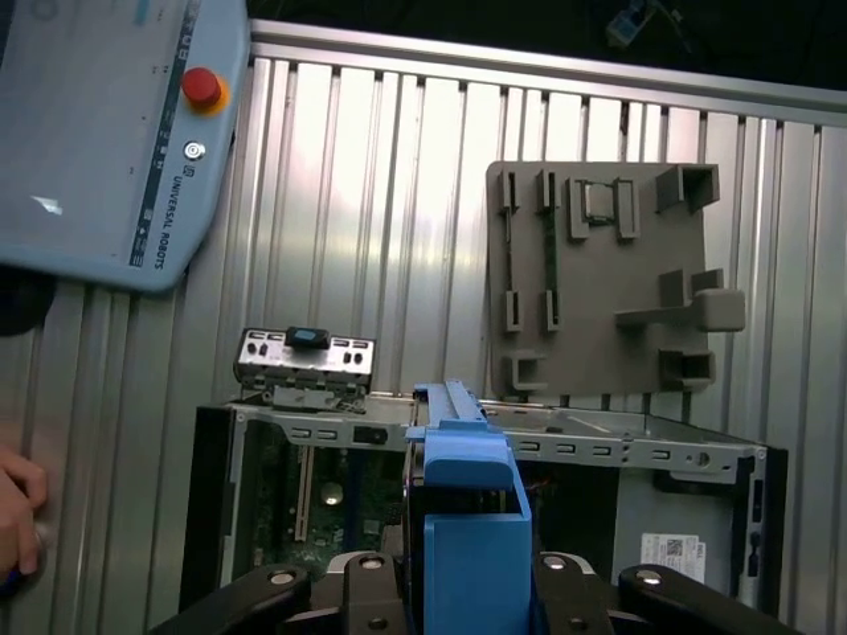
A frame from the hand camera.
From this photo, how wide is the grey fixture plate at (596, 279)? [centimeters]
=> Probably around 20.5 centimeters.
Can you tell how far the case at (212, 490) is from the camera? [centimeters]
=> Approximately 29.8 centimeters.
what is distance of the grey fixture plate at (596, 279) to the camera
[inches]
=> Maybe 19.2 inches.
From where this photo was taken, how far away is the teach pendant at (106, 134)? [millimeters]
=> Around 440 millimeters.
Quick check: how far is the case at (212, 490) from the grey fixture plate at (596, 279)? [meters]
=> 0.366 meters or so.
